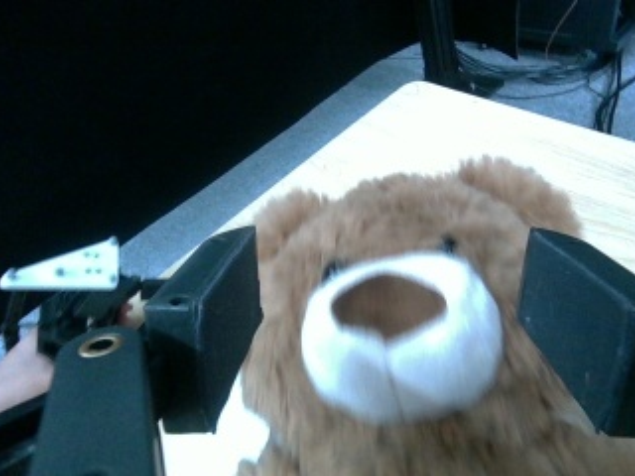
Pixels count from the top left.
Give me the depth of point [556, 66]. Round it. 142 cm.
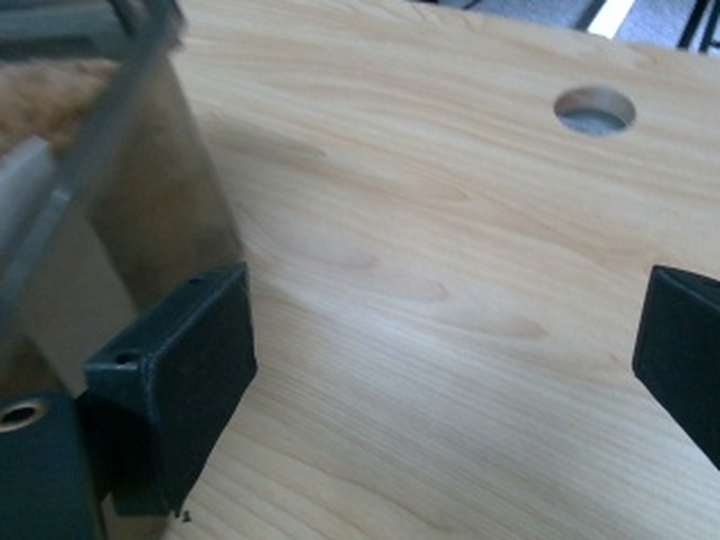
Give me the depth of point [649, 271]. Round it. 23 cm.
